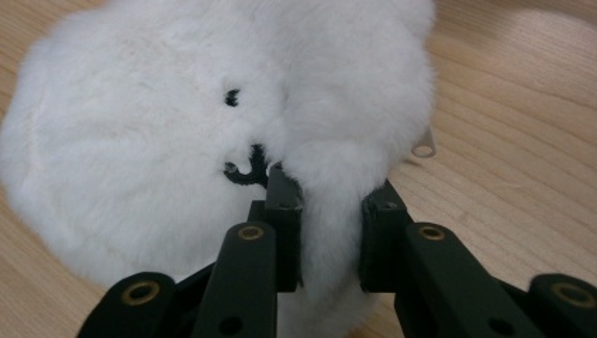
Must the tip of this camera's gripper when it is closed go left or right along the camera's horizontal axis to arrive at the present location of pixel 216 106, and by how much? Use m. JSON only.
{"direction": "left", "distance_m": 0.038}

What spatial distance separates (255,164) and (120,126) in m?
0.049

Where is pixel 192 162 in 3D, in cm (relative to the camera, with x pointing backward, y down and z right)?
(-10.1, -0.2, -3.5)

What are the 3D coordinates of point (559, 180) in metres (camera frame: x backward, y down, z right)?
(-0.113, 0.005, 0.097)

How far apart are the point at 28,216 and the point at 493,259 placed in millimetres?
156

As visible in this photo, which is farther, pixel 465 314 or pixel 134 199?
pixel 134 199

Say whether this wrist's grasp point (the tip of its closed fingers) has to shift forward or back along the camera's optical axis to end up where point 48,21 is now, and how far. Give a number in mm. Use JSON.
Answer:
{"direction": "forward", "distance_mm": 36}

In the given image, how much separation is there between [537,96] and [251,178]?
0.389 ft

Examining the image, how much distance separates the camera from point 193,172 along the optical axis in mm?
100

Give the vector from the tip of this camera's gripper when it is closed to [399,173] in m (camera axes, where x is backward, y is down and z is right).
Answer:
(-0.006, -0.005, 0.030)

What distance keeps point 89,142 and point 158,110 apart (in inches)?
0.96

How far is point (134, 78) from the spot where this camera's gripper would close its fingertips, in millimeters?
80

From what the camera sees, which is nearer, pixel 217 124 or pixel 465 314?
pixel 465 314

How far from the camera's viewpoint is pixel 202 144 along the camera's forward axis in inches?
4.08

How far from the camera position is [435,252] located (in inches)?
2.48

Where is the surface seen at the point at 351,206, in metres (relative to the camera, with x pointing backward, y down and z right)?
(-0.082, 0.010, 0.014)

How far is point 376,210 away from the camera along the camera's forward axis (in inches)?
2.90

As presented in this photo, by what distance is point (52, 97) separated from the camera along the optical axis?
0.110 metres

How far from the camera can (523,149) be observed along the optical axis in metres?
0.117

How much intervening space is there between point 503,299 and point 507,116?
9.7 centimetres

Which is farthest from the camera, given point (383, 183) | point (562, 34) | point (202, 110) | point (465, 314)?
point (562, 34)

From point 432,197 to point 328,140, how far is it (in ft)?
0.170

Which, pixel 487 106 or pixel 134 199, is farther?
pixel 487 106

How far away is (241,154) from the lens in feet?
0.333

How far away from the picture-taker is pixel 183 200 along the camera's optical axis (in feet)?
0.319

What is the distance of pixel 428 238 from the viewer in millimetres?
68

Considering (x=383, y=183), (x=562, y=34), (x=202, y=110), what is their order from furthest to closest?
(x=562, y=34) > (x=202, y=110) > (x=383, y=183)
